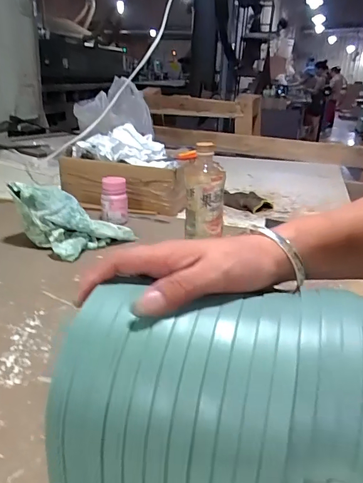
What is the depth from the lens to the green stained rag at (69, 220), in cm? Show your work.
Opposite edges: (10, 182), (116, 243)
True size across the view ≈ 23.6 cm
Size in the image = √((116 - 10)² + (243 - 182)²) = 122 px
Focal length ≈ 390 px
Depth = focal length · true size / size in the image = 390 · 23.6 / 122 = 75.4 cm
